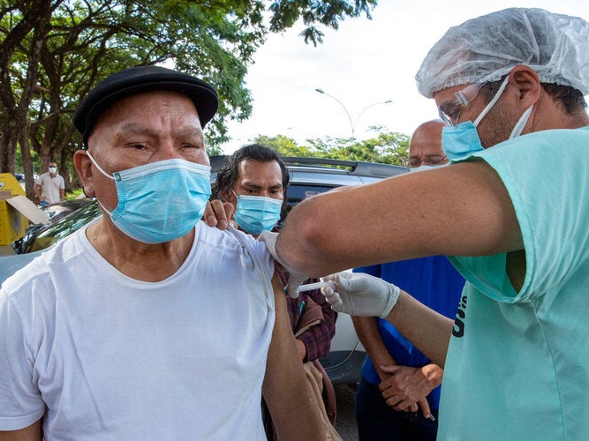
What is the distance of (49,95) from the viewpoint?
19032mm

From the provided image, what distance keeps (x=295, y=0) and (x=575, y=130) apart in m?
7.18

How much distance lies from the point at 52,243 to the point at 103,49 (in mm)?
14977

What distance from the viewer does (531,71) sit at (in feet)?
3.93

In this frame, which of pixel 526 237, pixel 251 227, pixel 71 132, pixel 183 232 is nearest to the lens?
pixel 526 237

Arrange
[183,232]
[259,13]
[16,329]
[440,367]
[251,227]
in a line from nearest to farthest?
1. [16,329]
2. [183,232]
3. [440,367]
4. [251,227]
5. [259,13]

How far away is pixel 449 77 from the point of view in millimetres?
1356

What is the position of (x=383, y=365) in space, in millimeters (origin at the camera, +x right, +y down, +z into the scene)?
(436, 712, 2283)

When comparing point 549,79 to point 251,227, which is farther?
point 251,227

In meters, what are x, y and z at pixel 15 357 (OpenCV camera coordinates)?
(-0.70, 0.34, 1.15)

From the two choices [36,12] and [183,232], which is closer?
[183,232]

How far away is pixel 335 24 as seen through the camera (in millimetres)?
7464

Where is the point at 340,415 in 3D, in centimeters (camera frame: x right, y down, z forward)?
(39, 167, 397)

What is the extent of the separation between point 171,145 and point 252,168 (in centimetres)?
148

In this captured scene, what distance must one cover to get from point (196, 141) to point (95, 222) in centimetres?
49

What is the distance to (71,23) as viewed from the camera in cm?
1541

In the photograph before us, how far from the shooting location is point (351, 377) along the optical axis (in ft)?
11.9

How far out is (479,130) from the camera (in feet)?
4.18

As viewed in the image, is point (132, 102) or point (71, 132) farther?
point (71, 132)

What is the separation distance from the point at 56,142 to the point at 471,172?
2494 cm

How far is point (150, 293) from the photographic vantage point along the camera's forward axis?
51.2 inches

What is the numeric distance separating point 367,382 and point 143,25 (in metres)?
12.6

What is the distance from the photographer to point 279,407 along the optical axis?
161cm
